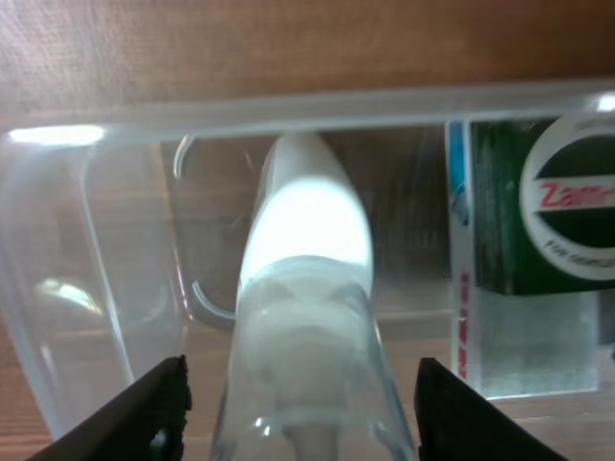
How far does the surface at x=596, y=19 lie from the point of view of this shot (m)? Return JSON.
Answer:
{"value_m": 0.172}
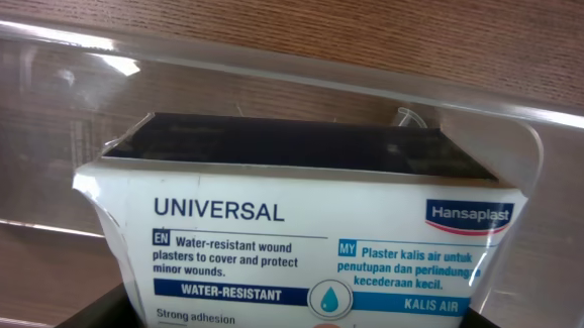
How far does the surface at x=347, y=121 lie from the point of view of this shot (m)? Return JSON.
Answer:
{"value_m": 0.182}
